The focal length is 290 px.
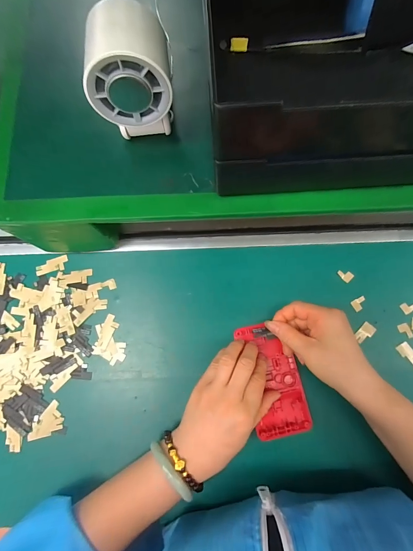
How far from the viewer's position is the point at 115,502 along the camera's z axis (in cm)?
28.2

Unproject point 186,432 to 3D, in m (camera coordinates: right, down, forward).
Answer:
(-0.019, 0.155, 0.289)

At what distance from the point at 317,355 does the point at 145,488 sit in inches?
8.55

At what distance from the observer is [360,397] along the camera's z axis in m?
0.271

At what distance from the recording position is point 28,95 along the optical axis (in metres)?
0.298

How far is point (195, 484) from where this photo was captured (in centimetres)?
27.9

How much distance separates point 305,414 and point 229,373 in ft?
0.352

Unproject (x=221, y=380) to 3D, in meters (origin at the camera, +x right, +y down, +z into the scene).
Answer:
(0.015, 0.106, 0.292)

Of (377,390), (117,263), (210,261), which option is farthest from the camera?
(210,261)

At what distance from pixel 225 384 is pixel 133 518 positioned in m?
0.153

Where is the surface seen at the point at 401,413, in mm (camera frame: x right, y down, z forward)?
(178, 126, 262)

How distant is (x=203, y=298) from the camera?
2.044 ft

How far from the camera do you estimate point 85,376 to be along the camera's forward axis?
1.140 ft

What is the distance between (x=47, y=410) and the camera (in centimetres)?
33.9

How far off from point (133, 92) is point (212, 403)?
0.932 feet

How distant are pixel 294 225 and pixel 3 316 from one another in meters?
0.377

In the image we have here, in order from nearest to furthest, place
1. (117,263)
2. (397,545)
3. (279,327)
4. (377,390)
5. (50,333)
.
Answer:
(397,545)
(377,390)
(279,327)
(50,333)
(117,263)

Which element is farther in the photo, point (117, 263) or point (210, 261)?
point (210, 261)

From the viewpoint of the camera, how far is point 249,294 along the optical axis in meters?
0.623

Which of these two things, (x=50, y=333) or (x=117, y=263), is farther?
(x=117, y=263)

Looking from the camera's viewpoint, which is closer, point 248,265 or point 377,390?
point 377,390

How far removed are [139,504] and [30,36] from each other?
500mm

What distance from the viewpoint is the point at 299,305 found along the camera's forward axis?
0.311m
